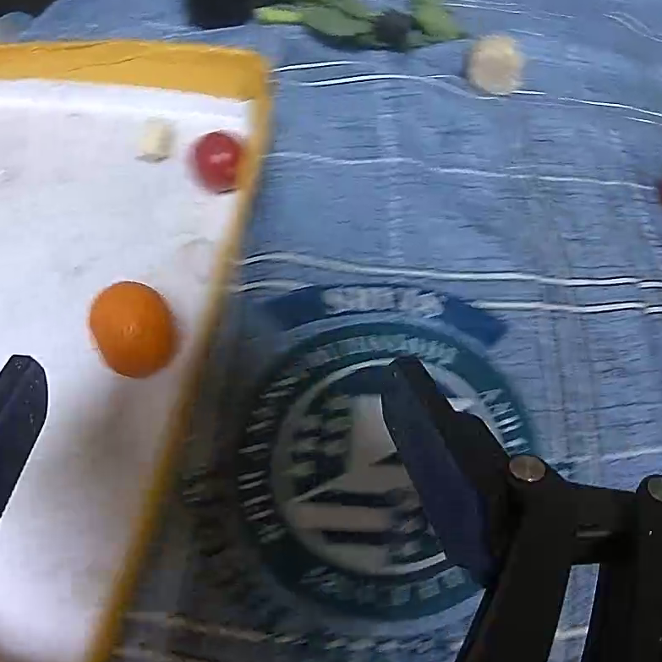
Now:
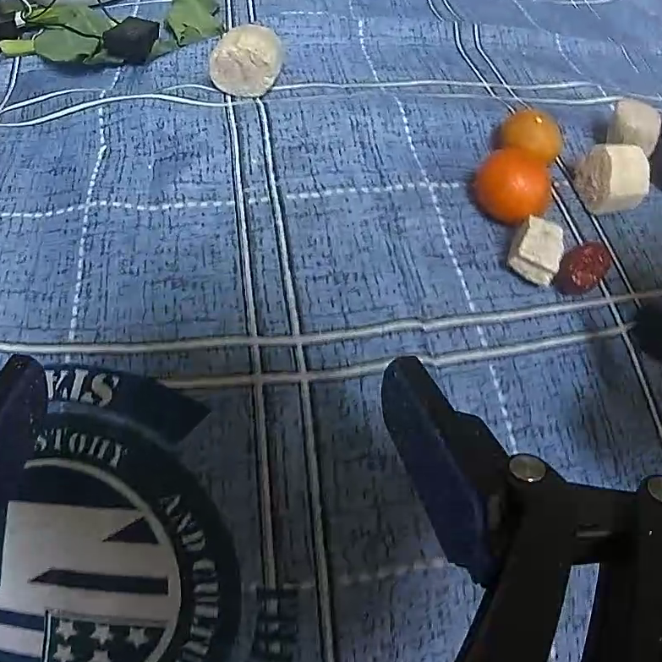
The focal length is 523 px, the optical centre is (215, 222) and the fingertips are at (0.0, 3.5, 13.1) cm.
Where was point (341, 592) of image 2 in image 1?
[608, 465]
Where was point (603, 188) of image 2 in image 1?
out of view
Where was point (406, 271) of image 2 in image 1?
[625, 244]
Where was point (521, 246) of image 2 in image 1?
out of view
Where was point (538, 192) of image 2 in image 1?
out of view
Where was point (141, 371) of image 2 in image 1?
[457, 293]
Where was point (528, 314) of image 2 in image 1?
out of view
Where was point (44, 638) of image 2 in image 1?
[388, 514]
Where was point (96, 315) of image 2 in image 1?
[414, 247]
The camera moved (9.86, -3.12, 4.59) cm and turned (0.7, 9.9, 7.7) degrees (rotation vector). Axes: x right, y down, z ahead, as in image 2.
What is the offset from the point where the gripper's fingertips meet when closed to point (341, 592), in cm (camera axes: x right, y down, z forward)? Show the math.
Match in image 1: (608, 465)
Lens distortion: large, but it mostly cancels out here
Without the rotation = (608, 465) rotated by (-0.7, -9.9, -7.7) degrees = (509, 403)
Parallax in y = 403 - 592 = -189 px
Pixels from centre = 403 - 222 = 181 px
Depth = (focal length * move down - pixels from centre * move ahead) / parallax = (523 * (-3.12) - 181 * 4.59) / (-189) = (-1631.76 - 830.79) / (-189) = -2462.55 / (-189) = 13.0 cm
Right of the camera ~ 4.0 cm
Down from the camera ~ 11.6 cm
From the fingertips = (right, down, depth) - fingertips = (4.0, 11.6, 13.0) - (0.0, 3.5, 13.1) = (4.0, 8.1, -0.1) cm
Would closing now pinch that exact spot? no
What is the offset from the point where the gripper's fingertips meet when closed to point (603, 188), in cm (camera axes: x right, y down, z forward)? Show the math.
Match in image 1: out of view, so can't triangulate
Depth by eye ~ 19.4 cm
Right of the camera ~ 18.1 cm
Down from the camera ~ -1.6 cm
From the fingertips = (right, down, depth) - fingertips = (18.1, -1.6, 19.4) - (0.0, 3.5, 13.1) = (18.1, -5.1, 6.3) cm
Would closing now pinch that exact spot? no
